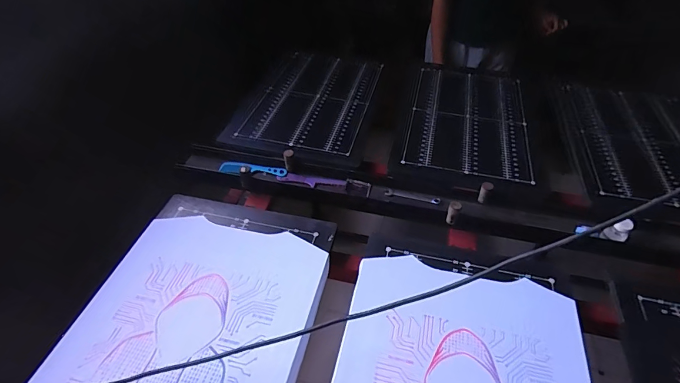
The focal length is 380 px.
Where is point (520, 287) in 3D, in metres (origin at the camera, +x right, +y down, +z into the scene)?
(0.350, 0.185, 0.735)

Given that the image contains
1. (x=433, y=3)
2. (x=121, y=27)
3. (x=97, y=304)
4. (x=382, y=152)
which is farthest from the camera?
(x=433, y=3)

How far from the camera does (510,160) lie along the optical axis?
1.016 meters

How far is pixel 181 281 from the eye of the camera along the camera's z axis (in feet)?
2.526

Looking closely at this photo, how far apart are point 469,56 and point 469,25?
0.456 ft

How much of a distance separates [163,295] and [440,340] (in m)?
0.527

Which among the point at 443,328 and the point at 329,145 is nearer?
the point at 443,328

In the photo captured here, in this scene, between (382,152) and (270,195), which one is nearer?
(270,195)

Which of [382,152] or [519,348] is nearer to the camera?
[519,348]

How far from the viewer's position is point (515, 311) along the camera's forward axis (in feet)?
2.301

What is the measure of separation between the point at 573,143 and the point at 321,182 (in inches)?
28.87

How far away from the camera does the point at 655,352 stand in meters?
0.643

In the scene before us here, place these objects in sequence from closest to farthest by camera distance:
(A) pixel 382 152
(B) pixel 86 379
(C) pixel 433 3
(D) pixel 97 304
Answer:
(B) pixel 86 379 < (D) pixel 97 304 < (A) pixel 382 152 < (C) pixel 433 3

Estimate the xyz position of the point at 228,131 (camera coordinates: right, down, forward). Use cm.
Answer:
(-31.3, -17.0, 108.8)

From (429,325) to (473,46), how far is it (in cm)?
136.5

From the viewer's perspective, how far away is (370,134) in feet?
3.697

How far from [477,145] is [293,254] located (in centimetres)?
60.0

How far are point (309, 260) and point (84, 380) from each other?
1.383ft

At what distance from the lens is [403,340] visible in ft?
2.188

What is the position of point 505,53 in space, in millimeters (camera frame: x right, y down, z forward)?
(747, -622, 1701)

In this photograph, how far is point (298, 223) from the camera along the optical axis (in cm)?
86.3

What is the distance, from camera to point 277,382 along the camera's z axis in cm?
62.3

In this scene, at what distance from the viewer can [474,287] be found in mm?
735
